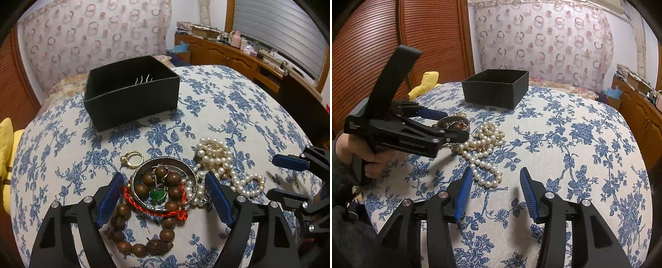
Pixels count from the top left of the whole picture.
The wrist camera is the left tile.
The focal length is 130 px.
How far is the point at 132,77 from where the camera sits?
236 millimetres

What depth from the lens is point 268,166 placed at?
0.135m

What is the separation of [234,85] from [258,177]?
248mm

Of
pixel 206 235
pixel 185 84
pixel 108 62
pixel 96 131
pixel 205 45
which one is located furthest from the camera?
pixel 108 62

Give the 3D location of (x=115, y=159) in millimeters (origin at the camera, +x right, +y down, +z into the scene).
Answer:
(-59, 24, 142)

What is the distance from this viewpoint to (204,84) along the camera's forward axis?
25.5cm

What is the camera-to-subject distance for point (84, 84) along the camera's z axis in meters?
0.881

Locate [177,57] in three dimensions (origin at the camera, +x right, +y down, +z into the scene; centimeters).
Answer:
(14.0, -91.2, 117.2)

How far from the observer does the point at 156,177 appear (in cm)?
11.8

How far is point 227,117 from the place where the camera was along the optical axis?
191 mm

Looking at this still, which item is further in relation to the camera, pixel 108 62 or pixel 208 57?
pixel 108 62

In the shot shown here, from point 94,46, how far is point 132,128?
1952mm

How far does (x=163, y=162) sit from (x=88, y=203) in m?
0.083

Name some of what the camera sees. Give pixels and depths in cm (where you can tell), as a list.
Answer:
- red cord (175, 214)
- wooden bead bracelet (124, 210)
- silver bangle (144, 204)
- green pendant (158, 195): 11.0 cm
- black box (132, 90): 14.1 cm
- wooden cabinet (226, 55): 107.1 cm

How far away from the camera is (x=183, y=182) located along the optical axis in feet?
0.405

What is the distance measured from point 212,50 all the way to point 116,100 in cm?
163.6

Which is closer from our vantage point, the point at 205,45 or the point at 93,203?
the point at 93,203

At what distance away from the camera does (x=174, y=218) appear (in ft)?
0.314
